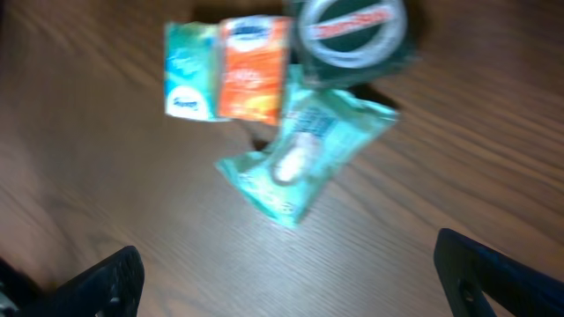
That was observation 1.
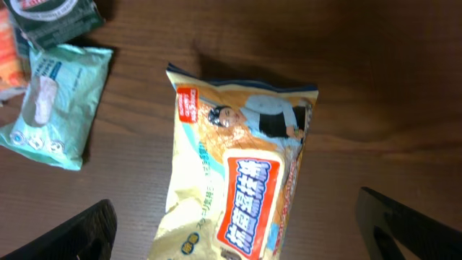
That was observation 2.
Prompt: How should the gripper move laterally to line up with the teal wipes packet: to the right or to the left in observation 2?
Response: Left.

